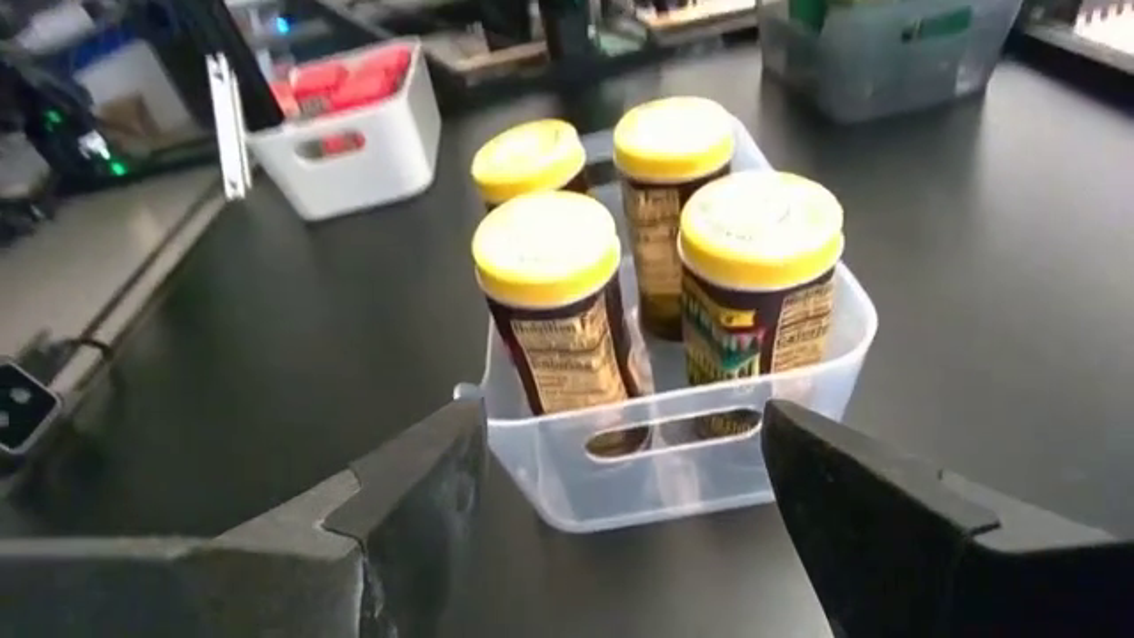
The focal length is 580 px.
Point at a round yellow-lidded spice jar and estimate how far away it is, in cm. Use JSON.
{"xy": [762, 218], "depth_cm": 18.5}
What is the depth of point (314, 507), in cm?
6.4
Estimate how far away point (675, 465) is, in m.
0.216
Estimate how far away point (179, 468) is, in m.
0.333
